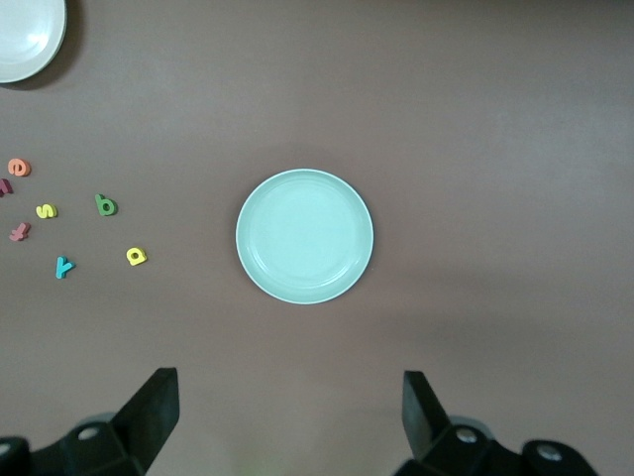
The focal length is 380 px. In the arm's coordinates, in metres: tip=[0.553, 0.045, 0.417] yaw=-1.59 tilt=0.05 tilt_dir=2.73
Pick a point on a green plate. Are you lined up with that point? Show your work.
Green plate: pixel (304, 235)
Spot straight below the gripper: (314, 234)
Error right in the picture ≈ -0.015 m
Error up in the picture ≈ -0.002 m
Picture right, in the arm's axes = (cos(yaw), sin(yaw)) = (cos(-1.59), sin(-1.59)) = (-0.019, -1.000)
Picture up, in the arm's axes = (-sin(yaw), cos(yaw)) = (1.000, -0.019)
Move = error right * picture right + error up * picture up = -0.015 * (-0.019, -1.000) + (-0.002) * (1.000, -0.019) = (-0.002, 0.015) m
Goal = tip + move = (0.553, 0.045) + (-0.002, 0.015) = (0.551, 0.060) m
Length of the move = sqrt((-0.002)^2 + 0.015^2) = 0.015 m
Lined up (within 0.02 m)? 0.015 < 0.02, so yes
